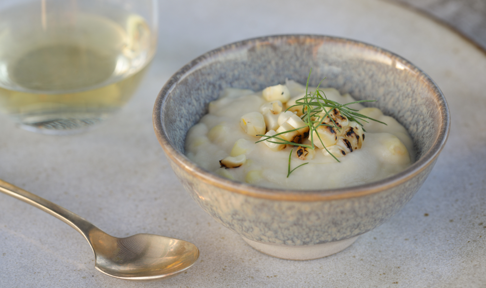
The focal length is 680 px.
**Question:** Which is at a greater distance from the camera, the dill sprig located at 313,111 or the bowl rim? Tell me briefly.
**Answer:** Looks like the dill sprig.

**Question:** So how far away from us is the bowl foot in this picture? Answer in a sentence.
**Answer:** The depth is 26.4 cm.

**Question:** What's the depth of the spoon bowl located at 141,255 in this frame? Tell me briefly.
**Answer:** Estimated at 27.0 cm.

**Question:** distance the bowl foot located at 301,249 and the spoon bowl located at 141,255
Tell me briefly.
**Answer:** Around 6.3 cm.

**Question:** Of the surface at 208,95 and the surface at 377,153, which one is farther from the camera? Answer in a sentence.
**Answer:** The surface at 208,95, it's more distant.

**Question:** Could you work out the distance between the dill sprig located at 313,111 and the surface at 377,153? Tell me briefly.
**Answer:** About 3.2 cm.

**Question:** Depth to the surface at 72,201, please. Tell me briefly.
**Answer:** 30.3 cm from the camera.

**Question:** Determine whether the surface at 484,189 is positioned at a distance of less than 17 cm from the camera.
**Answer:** No.

